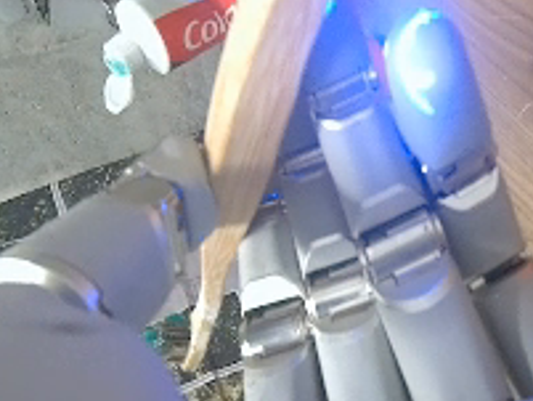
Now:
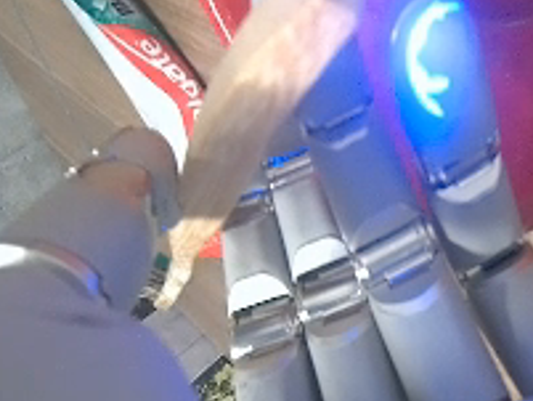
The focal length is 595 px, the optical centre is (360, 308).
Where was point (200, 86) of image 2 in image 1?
out of view
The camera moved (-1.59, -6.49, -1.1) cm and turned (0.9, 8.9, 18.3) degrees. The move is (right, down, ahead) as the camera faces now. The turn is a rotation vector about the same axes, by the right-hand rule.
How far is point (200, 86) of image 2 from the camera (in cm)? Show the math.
In image 1: out of view, so can't triangulate
Depth by eye ~ 36.6 cm
